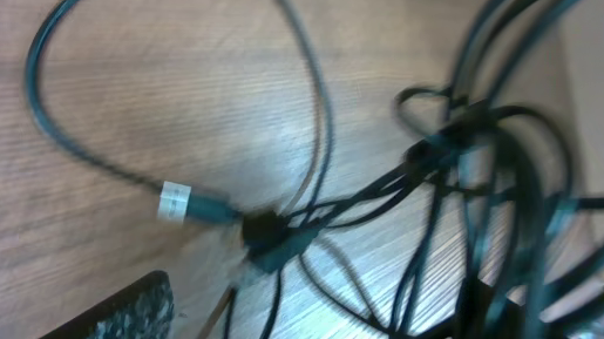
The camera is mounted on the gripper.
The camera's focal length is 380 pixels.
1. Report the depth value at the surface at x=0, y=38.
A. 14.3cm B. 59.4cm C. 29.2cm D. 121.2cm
A
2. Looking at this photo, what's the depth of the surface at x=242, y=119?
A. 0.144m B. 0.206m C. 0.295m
B
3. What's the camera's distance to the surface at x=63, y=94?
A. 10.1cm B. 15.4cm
B
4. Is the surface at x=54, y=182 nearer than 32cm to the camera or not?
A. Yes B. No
A
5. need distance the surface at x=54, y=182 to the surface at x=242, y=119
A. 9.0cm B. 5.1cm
A
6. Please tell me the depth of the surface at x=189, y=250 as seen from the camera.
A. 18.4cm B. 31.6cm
A
